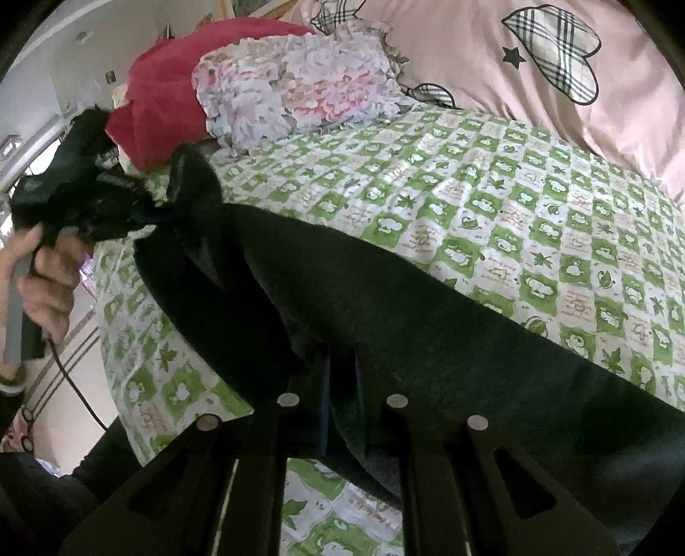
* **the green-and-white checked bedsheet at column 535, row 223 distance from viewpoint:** 8.9 inches
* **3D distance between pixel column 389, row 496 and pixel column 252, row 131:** 22.2 inches
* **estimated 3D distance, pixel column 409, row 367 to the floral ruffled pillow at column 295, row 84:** 20.4 inches
